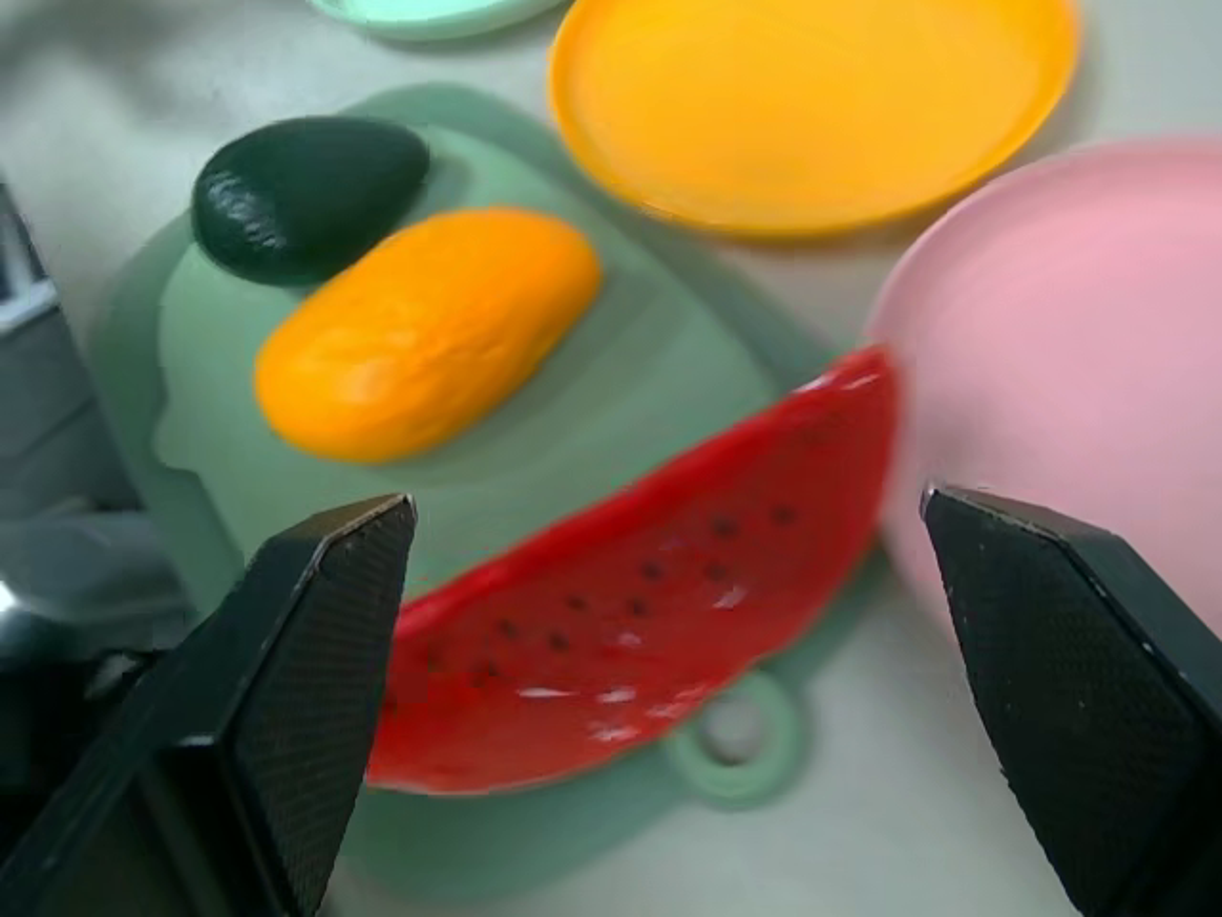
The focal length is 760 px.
The mango seen at (405, 348), length end to end?
(a) 0.224m
(b) 0.474m
(c) 0.050m
(d) 0.106m
d
will need to grip the mango seen at (405, 348), how wide is it
(a) 0.029m
(b) 0.060m
(c) 0.266m
(d) 0.127m
b
